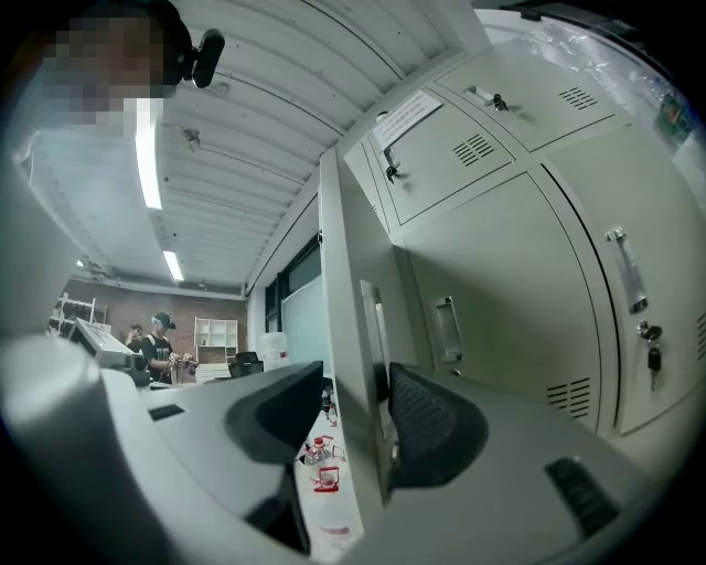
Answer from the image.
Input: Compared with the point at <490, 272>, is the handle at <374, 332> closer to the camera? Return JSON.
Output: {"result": true}
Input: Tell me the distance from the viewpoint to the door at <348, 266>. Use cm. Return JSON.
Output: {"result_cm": 10.6}
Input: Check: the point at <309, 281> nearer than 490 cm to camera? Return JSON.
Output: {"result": true}
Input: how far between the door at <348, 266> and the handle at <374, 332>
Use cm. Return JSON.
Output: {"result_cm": 4.7}
